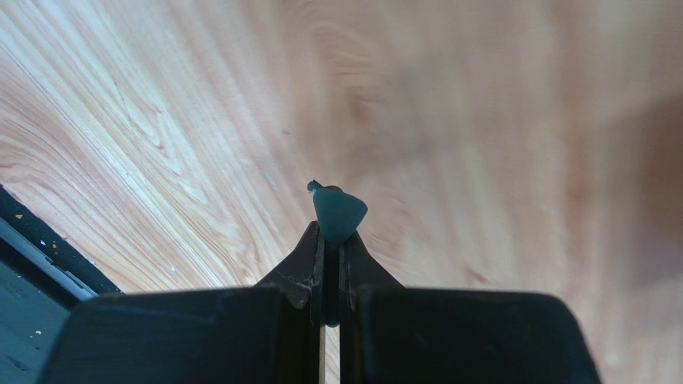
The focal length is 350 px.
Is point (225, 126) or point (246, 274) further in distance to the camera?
point (246, 274)

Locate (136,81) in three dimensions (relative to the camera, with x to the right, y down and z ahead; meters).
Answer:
(-0.084, -0.046, 0.142)

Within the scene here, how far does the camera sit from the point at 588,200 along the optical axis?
0.625 feet

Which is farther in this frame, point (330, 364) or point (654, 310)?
point (654, 310)

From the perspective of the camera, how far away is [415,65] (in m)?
0.146

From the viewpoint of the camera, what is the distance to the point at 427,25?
0.452 ft

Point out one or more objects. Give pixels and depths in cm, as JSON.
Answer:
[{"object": "desk", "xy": [497, 120], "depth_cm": 16.1}, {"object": "dark green disc", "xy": [339, 211], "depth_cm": 11.7}]

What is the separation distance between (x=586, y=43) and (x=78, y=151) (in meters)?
0.231

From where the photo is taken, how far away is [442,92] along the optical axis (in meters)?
0.153

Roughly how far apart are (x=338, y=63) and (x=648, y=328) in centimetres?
31.0

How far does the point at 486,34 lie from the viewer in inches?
5.54

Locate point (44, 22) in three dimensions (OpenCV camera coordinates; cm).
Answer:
(-11.1, -6.4, 12.9)

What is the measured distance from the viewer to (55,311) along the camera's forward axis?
210 millimetres

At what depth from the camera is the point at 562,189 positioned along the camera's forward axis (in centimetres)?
18.5

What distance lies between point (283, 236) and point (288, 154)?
5.1 centimetres

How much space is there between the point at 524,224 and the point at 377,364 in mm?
197

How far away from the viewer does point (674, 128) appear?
0.169 metres

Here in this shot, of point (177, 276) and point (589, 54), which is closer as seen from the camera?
point (589, 54)
